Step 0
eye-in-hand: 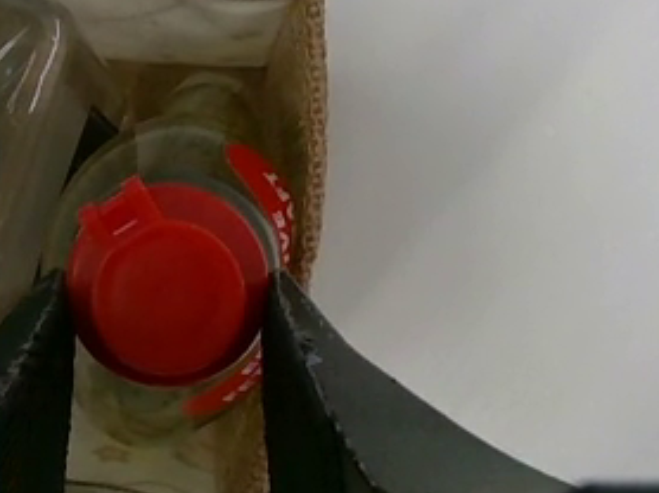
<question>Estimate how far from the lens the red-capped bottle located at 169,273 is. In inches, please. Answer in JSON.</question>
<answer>{"value_in": 5.1}</answer>
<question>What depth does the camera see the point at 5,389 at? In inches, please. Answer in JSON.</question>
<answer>{"value_in": 3.7}</answer>
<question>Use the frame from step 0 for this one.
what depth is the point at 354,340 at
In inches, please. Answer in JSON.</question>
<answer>{"value_in": 13.1}</answer>
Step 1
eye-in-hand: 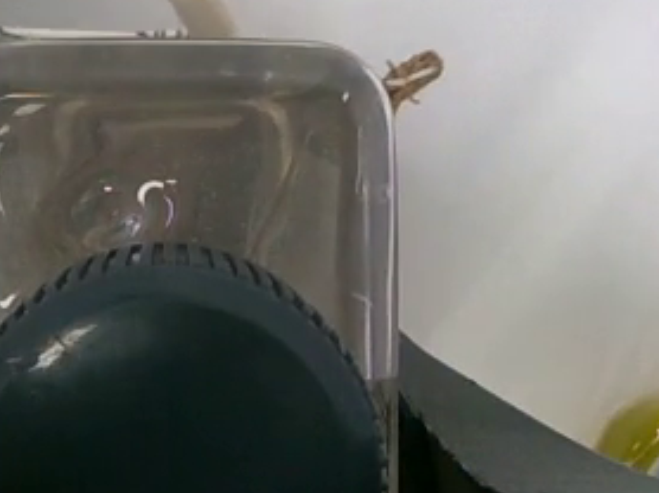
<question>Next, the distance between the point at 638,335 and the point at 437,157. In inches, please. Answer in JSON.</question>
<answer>{"value_in": 4.0}</answer>
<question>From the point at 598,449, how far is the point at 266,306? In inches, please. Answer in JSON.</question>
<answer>{"value_in": 12.6}</answer>
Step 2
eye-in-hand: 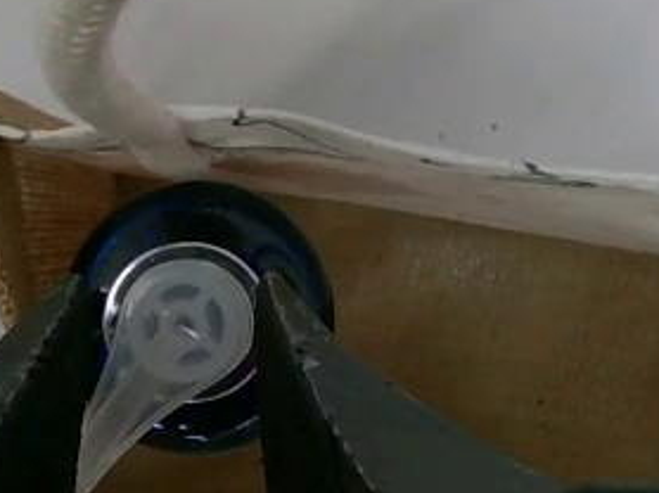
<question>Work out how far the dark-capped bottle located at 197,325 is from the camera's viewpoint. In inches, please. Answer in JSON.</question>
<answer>{"value_in": 6.5}</answer>
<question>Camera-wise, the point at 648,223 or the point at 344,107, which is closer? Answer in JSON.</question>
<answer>{"value": "point at 648,223"}</answer>
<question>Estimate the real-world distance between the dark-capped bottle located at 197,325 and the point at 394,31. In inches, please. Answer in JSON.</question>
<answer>{"value_in": 7.4}</answer>
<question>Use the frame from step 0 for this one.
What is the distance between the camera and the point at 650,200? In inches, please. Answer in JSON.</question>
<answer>{"value_in": 13.6}</answer>
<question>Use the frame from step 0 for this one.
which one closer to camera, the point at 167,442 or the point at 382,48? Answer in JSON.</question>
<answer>{"value": "point at 167,442"}</answer>
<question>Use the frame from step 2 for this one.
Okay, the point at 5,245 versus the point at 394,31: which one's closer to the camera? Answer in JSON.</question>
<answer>{"value": "point at 5,245"}</answer>
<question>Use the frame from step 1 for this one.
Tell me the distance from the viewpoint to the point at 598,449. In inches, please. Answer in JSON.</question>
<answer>{"value_in": 14.7}</answer>
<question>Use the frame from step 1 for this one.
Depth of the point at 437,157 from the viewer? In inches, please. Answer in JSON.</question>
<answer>{"value_in": 14.6}</answer>
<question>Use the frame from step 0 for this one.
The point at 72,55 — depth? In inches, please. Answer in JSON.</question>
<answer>{"value_in": 6.6}</answer>
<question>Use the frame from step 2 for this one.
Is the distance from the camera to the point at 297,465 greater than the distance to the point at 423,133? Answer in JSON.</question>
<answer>{"value": false}</answer>
